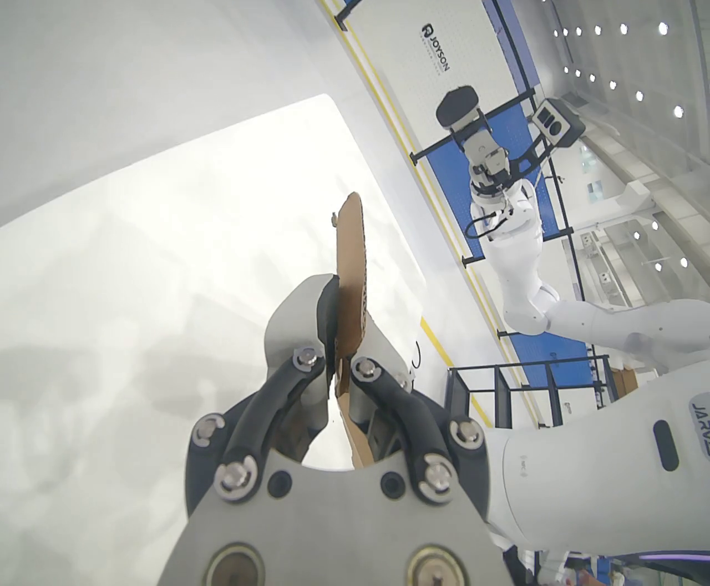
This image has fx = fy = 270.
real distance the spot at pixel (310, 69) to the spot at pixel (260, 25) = 0.39 m
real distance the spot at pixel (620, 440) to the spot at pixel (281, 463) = 0.56 m
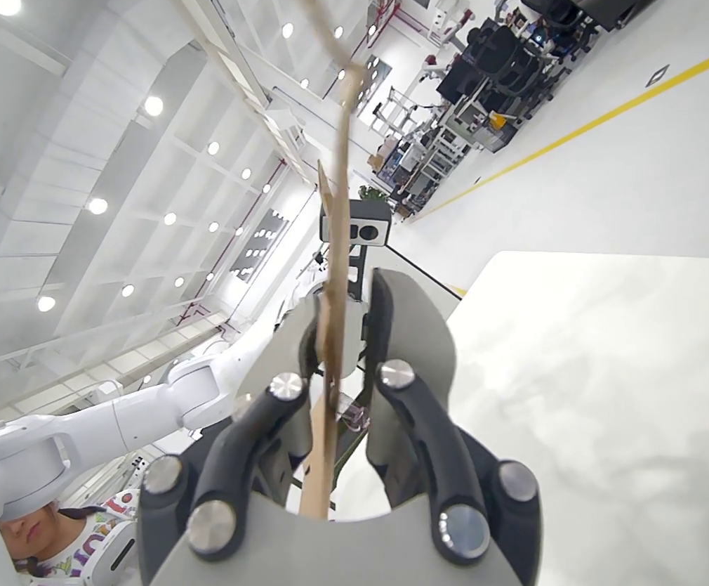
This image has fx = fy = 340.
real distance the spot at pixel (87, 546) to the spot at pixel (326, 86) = 6.83 m
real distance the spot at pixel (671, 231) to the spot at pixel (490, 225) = 1.40 m
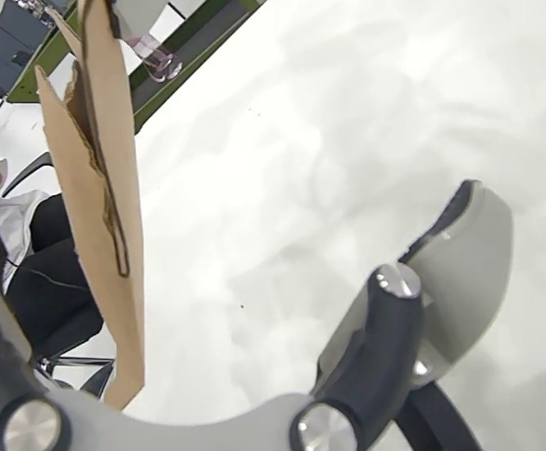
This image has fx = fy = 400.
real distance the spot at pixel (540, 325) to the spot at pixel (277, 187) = 0.22 m
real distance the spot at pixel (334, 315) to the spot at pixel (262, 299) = 0.07 m
